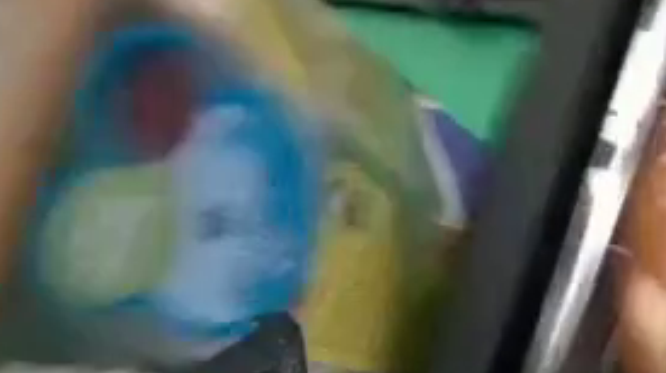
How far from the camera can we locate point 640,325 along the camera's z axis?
145mm

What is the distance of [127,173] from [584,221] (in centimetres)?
9.5

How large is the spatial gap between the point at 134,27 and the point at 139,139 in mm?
16

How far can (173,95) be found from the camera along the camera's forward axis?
0.410 ft

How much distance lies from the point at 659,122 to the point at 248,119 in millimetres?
84

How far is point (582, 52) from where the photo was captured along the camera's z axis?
0.555 feet

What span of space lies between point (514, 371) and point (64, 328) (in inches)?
3.67

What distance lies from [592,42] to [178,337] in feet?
0.353

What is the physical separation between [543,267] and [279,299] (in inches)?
2.38

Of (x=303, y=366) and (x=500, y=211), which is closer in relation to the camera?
(x=303, y=366)

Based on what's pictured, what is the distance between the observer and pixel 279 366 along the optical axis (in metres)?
0.091

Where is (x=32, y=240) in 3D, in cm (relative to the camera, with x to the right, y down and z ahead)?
(-4.1, 0.8, 11.2)

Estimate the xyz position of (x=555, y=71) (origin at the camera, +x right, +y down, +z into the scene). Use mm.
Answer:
(50, -26, 172)

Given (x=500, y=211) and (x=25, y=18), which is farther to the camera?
(x=500, y=211)

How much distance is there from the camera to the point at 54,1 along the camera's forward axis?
111 millimetres

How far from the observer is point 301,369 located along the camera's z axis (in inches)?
3.99

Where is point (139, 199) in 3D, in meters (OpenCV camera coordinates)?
(-0.028, 0.002, 0.121)

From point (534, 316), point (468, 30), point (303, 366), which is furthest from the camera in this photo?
point (468, 30)

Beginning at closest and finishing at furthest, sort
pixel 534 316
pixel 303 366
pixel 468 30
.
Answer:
pixel 303 366
pixel 534 316
pixel 468 30

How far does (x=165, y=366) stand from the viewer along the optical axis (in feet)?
0.412

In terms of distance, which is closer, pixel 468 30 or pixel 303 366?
pixel 303 366

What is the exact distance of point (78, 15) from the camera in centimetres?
11.3

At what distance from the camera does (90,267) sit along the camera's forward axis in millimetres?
117
